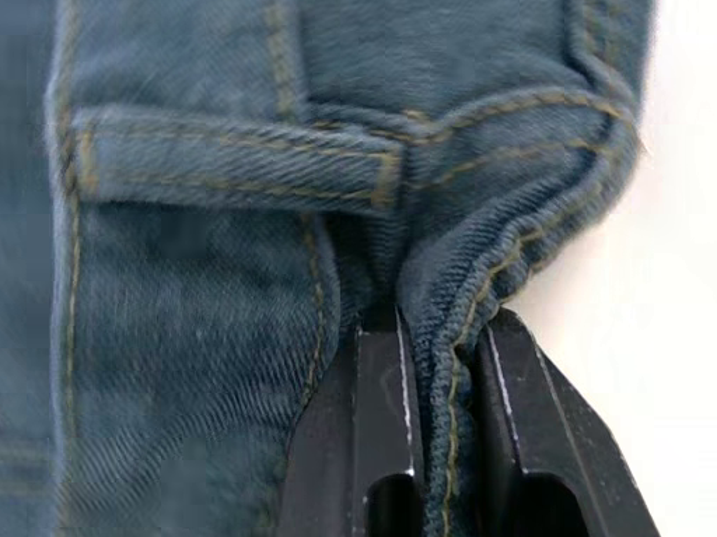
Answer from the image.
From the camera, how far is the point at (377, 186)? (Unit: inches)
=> 3.3 inches
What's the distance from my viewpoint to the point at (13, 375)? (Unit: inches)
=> 4.0 inches
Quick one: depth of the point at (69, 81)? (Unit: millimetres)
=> 87 millimetres
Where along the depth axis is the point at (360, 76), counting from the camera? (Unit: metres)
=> 0.087 metres
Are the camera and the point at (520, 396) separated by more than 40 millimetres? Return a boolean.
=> True
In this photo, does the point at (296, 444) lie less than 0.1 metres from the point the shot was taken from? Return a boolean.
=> True
